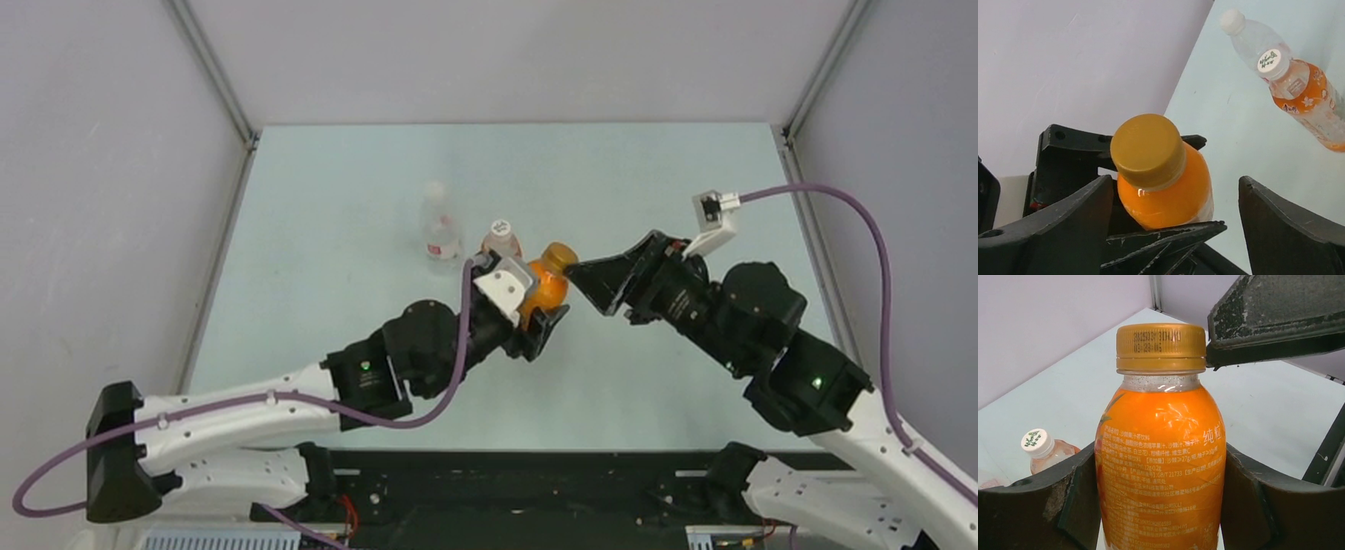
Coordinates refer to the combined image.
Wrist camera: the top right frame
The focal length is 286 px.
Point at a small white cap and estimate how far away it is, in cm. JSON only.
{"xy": [1232, 21], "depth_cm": 38.6}
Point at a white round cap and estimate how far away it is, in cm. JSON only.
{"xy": [1274, 61], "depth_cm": 29.8}
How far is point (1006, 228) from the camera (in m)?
0.082
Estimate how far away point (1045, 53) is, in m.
0.701
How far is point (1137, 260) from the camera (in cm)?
18.8
